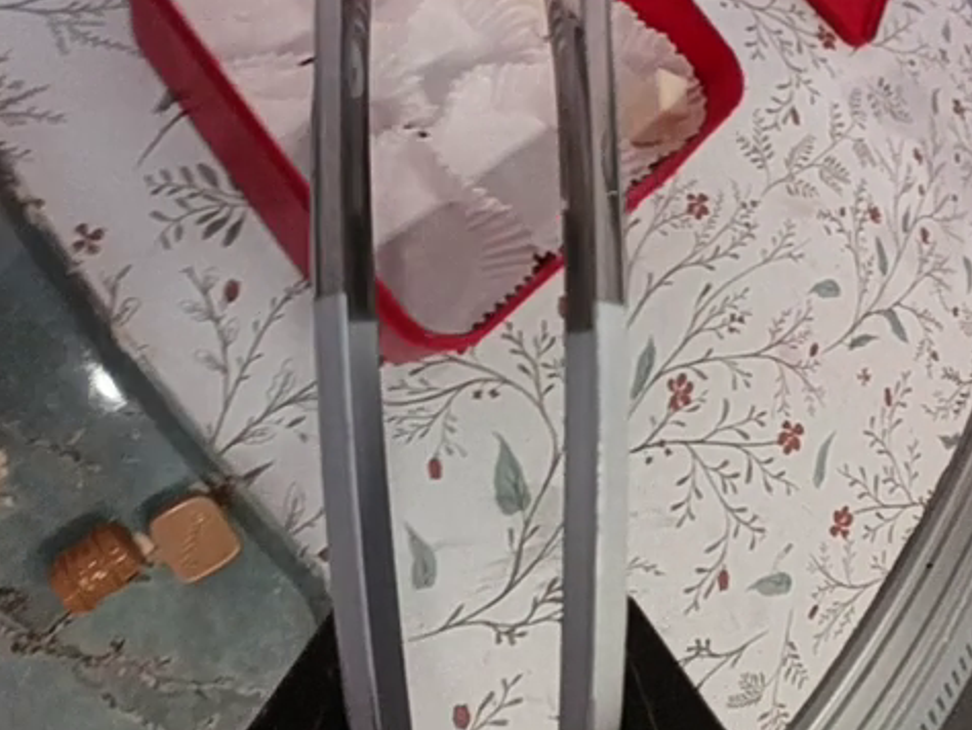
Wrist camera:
Q: Is the tray at (273, 187) at a distance of less than 20 cm from the tips of the gripper fingers? Yes or no?
A: Yes.
